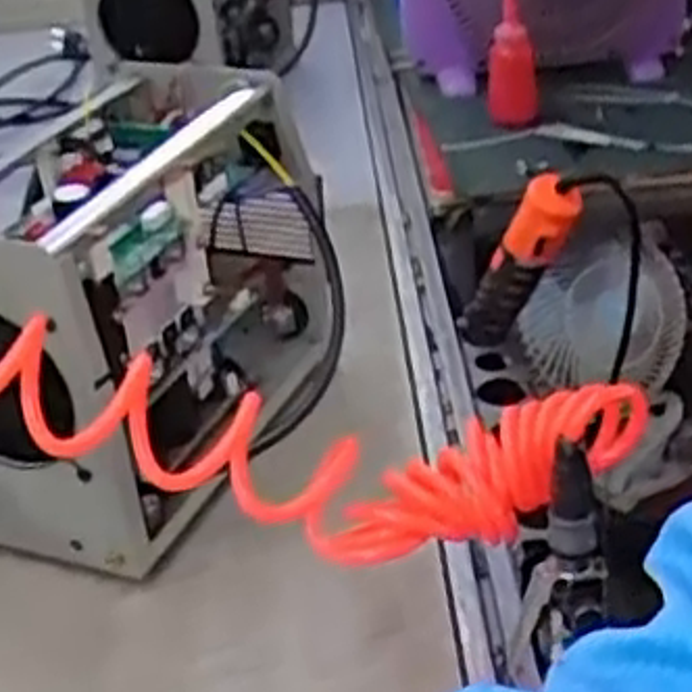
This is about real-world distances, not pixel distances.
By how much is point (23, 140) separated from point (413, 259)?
532 millimetres

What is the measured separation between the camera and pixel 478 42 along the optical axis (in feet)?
4.196

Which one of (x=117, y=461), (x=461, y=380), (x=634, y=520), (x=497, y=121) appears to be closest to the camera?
(x=117, y=461)

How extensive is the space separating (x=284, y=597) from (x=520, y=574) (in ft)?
0.514

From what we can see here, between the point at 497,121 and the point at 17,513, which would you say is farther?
the point at 497,121

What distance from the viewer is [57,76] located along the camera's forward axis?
1517 millimetres

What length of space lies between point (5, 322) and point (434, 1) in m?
0.731

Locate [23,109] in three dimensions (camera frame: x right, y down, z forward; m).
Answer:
(-0.390, -0.286, 1.490)

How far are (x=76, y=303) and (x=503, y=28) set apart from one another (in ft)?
2.159

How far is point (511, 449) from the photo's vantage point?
0.657m

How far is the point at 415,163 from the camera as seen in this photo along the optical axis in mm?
1214

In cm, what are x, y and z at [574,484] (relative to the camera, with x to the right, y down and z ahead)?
(12.0, 7.3, 64.7)

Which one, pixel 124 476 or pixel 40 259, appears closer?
pixel 40 259

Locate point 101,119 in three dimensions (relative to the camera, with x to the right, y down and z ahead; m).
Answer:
(-0.164, -0.152, 0.827)

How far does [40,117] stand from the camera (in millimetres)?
1477

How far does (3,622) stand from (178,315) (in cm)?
22.0

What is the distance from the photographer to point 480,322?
1.026 metres

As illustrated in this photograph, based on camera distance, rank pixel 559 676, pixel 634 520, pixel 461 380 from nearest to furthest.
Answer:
pixel 559 676 < pixel 461 380 < pixel 634 520

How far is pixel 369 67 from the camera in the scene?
144.3 cm

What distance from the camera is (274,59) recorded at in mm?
1523

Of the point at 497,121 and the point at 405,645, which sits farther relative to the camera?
the point at 497,121

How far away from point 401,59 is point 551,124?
0.825ft

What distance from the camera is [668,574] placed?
416mm
